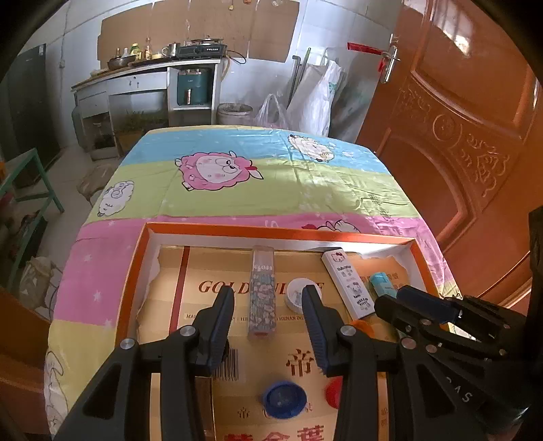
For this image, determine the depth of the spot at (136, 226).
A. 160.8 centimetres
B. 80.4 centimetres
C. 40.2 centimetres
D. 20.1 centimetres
D.
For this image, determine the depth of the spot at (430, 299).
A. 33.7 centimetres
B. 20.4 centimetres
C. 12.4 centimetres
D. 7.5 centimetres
C.
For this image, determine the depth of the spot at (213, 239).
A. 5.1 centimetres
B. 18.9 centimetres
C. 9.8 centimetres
B.
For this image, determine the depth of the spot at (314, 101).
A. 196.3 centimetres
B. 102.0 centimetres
B.
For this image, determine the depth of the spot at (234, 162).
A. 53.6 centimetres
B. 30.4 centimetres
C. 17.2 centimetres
B.
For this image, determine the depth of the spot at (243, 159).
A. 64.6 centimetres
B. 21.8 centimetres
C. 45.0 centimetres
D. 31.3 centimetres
D.
